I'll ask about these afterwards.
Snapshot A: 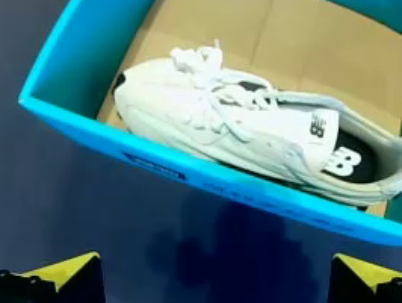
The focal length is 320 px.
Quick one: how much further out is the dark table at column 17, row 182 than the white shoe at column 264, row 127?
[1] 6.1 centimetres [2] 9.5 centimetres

[2] 9.5 centimetres

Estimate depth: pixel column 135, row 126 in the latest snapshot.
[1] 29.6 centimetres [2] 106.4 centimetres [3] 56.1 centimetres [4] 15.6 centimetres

[1] 29.6 centimetres

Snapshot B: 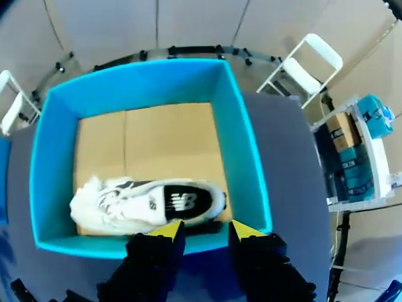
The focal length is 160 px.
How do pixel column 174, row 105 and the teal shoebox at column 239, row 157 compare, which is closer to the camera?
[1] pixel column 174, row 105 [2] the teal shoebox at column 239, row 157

[2] the teal shoebox at column 239, row 157

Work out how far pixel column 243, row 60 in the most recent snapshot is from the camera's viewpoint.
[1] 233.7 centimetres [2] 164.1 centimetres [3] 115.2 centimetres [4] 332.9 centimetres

[2] 164.1 centimetres

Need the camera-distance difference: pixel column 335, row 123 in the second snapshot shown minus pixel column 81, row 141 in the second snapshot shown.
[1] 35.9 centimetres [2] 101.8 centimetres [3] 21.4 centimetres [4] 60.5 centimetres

[4] 60.5 centimetres

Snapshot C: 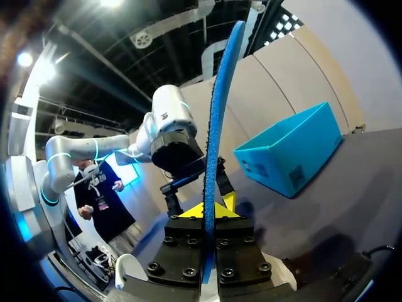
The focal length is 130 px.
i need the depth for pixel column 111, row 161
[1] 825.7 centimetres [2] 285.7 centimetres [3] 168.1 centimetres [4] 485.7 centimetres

[3] 168.1 centimetres

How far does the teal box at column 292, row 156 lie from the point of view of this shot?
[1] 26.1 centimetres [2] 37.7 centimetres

[1] 26.1 centimetres

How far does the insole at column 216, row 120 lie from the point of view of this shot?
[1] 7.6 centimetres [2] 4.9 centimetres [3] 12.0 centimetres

[1] 7.6 centimetres

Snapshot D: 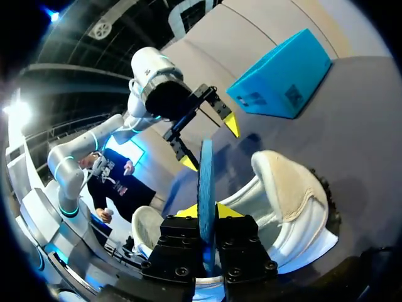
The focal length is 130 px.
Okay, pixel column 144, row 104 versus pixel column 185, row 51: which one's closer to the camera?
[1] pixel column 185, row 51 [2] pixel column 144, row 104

[2] pixel column 144, row 104

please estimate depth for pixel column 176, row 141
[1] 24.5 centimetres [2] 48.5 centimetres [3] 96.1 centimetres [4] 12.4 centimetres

[1] 24.5 centimetres

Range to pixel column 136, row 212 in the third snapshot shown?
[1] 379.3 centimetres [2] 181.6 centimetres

[2] 181.6 centimetres

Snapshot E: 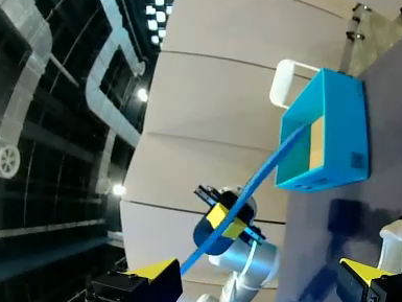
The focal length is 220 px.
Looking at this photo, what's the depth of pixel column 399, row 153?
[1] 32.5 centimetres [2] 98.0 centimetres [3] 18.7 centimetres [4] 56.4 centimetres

[1] 32.5 centimetres

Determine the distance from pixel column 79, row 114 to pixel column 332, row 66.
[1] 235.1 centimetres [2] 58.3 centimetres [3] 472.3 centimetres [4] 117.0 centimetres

[3] 472.3 centimetres

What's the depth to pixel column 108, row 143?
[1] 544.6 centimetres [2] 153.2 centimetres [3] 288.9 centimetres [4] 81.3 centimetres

[1] 544.6 centimetres

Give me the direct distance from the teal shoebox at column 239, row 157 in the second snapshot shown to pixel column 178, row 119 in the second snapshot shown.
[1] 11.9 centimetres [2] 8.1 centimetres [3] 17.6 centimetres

[3] 17.6 centimetres

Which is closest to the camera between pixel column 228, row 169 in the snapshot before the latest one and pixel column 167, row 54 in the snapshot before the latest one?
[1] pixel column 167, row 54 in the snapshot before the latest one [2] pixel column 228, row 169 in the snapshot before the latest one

[2] pixel column 228, row 169 in the snapshot before the latest one

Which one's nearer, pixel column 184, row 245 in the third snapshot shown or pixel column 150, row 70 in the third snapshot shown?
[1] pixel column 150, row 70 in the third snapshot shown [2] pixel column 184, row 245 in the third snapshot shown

[2] pixel column 184, row 245 in the third snapshot shown

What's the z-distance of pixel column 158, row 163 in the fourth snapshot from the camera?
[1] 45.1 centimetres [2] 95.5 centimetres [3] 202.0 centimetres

[3] 202.0 centimetres

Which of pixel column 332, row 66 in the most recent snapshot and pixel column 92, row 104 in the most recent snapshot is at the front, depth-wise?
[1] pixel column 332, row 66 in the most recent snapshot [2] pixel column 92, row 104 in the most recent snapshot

[1] pixel column 332, row 66 in the most recent snapshot

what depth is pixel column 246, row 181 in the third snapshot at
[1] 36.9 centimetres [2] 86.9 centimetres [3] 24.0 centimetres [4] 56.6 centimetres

[4] 56.6 centimetres

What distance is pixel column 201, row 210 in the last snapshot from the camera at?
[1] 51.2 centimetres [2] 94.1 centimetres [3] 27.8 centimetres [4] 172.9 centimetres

[4] 172.9 centimetres

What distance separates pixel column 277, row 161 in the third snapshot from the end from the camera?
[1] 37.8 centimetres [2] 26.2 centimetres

[2] 26.2 centimetres

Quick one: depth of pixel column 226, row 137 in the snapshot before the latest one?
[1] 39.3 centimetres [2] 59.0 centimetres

[2] 59.0 centimetres

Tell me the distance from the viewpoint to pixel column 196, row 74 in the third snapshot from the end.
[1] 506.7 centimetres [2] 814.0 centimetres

[1] 506.7 centimetres

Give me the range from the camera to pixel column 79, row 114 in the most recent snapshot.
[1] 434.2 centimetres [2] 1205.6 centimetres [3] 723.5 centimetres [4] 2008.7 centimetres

[1] 434.2 centimetres

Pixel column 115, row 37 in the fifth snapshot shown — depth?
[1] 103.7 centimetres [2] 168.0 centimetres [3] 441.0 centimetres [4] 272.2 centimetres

[3] 441.0 centimetres

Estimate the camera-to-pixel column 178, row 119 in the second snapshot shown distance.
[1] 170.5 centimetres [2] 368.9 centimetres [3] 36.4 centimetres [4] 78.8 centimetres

[3] 36.4 centimetres

